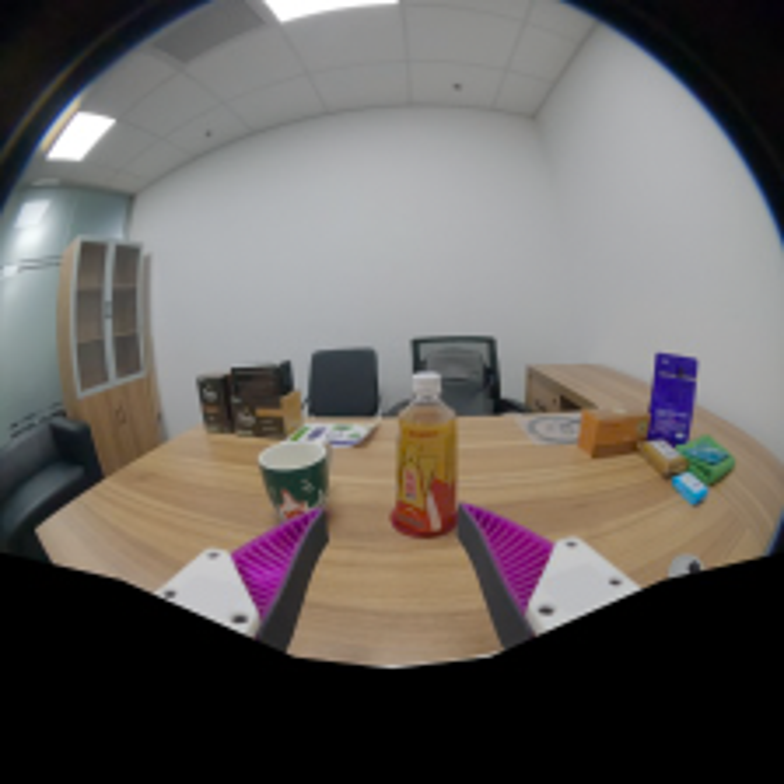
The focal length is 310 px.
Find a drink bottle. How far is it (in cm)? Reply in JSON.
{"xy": [425, 460], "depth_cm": 31.9}
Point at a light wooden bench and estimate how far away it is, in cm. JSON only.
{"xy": [386, 596], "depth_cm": 24.5}
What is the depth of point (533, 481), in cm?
43.9
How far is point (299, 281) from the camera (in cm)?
186.7
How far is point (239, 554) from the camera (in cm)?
9.3
